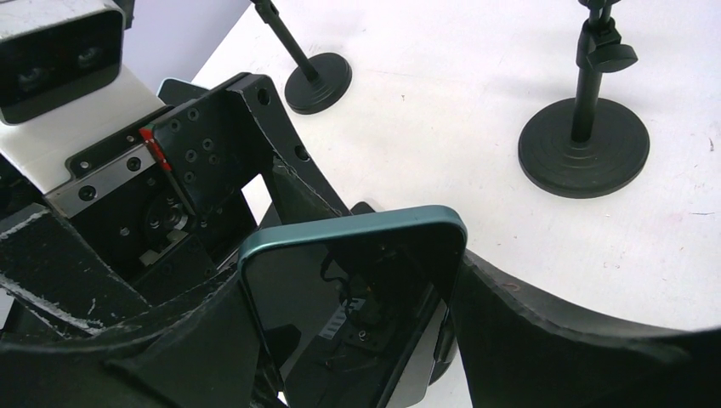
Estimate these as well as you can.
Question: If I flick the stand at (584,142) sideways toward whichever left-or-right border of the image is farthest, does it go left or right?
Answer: left

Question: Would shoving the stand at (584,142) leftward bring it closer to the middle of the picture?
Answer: yes

